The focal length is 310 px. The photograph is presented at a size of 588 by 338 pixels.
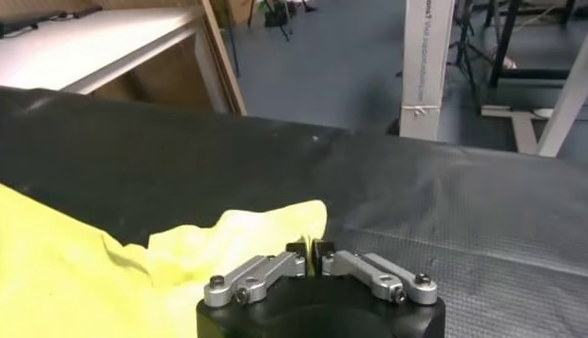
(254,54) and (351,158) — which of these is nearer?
(351,158)

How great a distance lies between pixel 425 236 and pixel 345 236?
0.061 metres

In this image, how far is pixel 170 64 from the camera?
1.237 metres

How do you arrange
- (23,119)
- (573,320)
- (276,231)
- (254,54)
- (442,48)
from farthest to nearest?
(254,54)
(442,48)
(23,119)
(276,231)
(573,320)

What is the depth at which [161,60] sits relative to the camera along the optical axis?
1.259 metres

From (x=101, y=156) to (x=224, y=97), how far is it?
2.756 feet

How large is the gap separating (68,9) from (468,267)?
2317 mm

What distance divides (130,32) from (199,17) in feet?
0.719

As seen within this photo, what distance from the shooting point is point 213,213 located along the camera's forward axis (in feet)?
0.961

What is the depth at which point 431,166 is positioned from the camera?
293 mm

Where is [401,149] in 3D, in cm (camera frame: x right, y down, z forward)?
(10.9, -2.0, 31.8)

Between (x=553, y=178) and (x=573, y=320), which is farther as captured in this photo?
(x=553, y=178)

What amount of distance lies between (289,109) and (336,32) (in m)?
1.336

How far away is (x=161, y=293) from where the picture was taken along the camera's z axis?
0.231 meters

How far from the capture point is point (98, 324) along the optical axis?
0.731 feet

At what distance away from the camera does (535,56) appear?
198.5 cm

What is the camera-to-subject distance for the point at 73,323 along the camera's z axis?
0.742 ft

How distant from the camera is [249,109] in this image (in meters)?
2.088

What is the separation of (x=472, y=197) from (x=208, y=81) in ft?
3.517

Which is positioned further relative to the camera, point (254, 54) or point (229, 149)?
point (254, 54)

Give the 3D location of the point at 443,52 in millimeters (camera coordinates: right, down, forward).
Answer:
(402, -314, 842)

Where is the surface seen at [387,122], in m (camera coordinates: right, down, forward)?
(0.516, -0.260, 1.737)

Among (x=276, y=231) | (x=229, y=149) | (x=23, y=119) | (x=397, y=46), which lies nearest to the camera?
(x=276, y=231)
